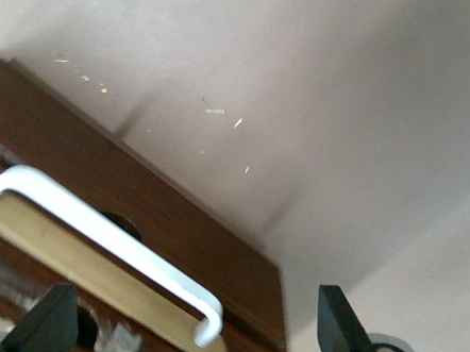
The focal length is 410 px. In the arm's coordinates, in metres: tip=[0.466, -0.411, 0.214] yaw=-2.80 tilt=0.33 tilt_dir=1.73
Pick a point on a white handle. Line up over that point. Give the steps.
White handle: pixel (23, 180)
Where the gripper would land: (227, 107)
Error right in the picture ≈ -0.104 m
Error up in the picture ≈ 0.014 m (measured in the arm's xy plane; from this camera angle, the point appears below the landing spot)
Picture right, in the arm's axes = (cos(yaw), sin(yaw)) = (cos(-2.80), sin(-2.80)) = (-0.942, -0.335)
Picture up, in the arm's axes = (-sin(yaw), cos(yaw)) = (0.335, -0.942)
Move = error right × picture right + error up × picture up = -0.104 × (-0.942, -0.335) + 0.014 × (0.335, -0.942) = (0.103, 0.022) m
Goal = tip + move = (0.466, -0.411) + (0.103, 0.022) = (0.569, -0.389) m
Length of the move = √(0.103² + 0.022²) = 0.105 m
Lined up before the move (within 0.02 m)? 0.105 ≥ 0.02, so no
